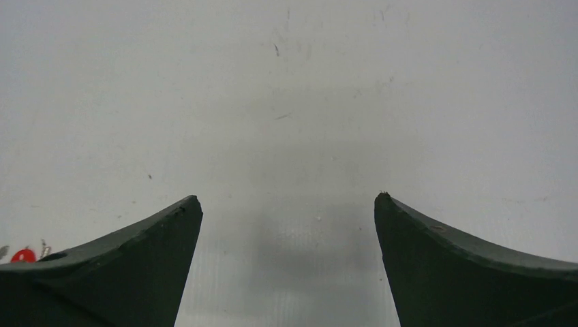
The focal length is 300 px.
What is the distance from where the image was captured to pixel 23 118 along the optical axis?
28.9 centimetres

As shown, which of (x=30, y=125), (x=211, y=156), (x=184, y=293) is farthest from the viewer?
(x=30, y=125)

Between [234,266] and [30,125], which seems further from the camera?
[30,125]

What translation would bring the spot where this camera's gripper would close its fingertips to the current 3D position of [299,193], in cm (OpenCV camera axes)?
(0.9, 0.3, 7.5)

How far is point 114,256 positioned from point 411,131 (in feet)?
0.688

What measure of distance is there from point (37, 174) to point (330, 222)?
0.883ft

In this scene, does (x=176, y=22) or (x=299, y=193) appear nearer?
(x=299, y=193)

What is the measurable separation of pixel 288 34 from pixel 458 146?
0.172 meters

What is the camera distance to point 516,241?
19.3 centimetres

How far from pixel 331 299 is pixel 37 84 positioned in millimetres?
351

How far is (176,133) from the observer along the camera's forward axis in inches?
10.10

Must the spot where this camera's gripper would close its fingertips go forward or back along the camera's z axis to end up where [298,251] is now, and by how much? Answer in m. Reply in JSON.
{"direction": "forward", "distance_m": 0.063}

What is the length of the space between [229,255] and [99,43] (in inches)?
10.24

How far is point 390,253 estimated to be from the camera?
0.407 feet

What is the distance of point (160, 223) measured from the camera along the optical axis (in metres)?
0.102

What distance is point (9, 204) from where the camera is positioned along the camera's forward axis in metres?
0.263

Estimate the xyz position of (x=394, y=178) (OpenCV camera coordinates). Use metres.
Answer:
(0.077, 0.009, 0.216)

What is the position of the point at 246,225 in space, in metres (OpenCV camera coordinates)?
(-0.033, 0.045, 0.224)

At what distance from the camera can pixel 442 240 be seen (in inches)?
3.41

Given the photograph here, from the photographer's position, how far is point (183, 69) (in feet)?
0.904

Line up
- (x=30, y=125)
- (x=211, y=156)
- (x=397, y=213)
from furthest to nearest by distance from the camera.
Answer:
(x=30, y=125) > (x=211, y=156) > (x=397, y=213)

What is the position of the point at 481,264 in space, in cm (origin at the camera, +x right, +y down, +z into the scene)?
(4.3, 2.2, 6.6)

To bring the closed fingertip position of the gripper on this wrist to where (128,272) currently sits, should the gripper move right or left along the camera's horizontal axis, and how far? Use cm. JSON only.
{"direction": "left", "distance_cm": 4.4}

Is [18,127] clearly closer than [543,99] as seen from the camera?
No

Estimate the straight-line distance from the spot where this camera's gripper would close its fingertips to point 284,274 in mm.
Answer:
85

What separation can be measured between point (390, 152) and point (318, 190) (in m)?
0.061

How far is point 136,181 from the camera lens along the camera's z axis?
24.9 centimetres
